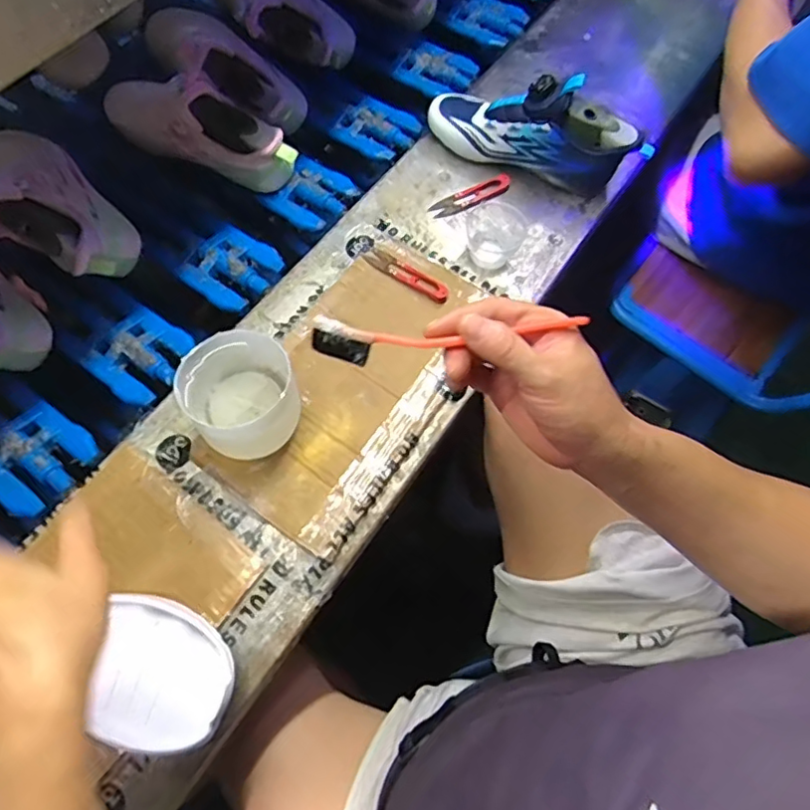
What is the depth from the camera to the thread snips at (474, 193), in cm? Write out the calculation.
Edge pixels: (431, 214), (510, 180)
Actual size across the view ≈ 10.1 cm
Size in pixels = √((510 - 431)² + (214 - 180)²) = 86 px
Focal length ≈ 590 px
Depth = focal length · actual size / size in pixels = 590 · 10.1 / 86 = 69.3 cm
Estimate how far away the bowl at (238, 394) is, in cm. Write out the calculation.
Edge pixels: (238, 329), (238, 460)
Actual size across the view ≈ 11.6 cm
Size in pixels = 460 - 329 = 131 px
Depth = focal length · actual size / size in pixels = 590 · 11.6 / 131 = 52.2 cm
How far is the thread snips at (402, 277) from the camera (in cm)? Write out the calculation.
Edge pixels: (365, 251), (448, 298)
Actual size across the view ≈ 10.2 cm
Size in pixels = √((448 - 365)² + (298 - 251)²) = 95 px
Depth = focal length · actual size / size in pixels = 590 · 10.2 / 95 = 63.3 cm
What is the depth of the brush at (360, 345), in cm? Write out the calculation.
Edge pixels: (312, 324), (588, 324)
Actual size across the view ≈ 17.1 cm
Size in pixels = 588 - 312 = 276 px
Depth = focal length · actual size / size in pixels = 590 · 17.1 / 276 = 36.6 cm
